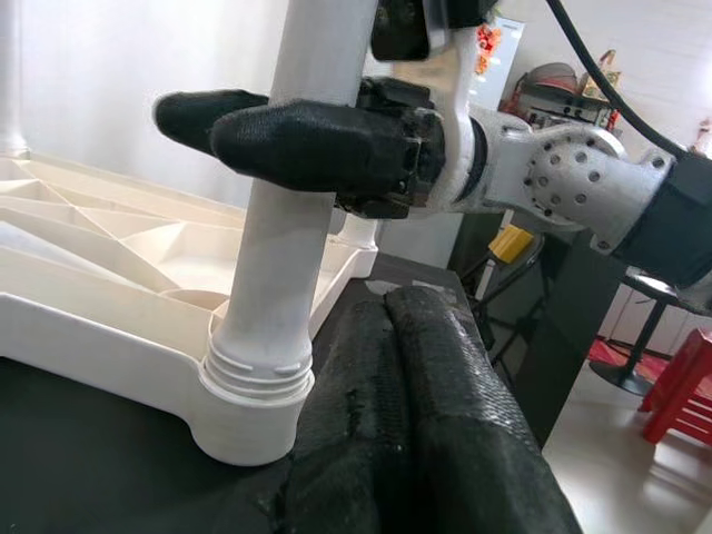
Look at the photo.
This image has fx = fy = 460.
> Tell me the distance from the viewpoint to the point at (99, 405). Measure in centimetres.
25.5 cm
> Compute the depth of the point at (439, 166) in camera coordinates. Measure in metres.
0.214 m
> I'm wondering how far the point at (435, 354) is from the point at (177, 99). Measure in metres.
0.165 m
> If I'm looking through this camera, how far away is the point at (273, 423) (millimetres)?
238 mm
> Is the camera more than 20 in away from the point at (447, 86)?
no
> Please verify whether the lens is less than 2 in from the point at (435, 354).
no
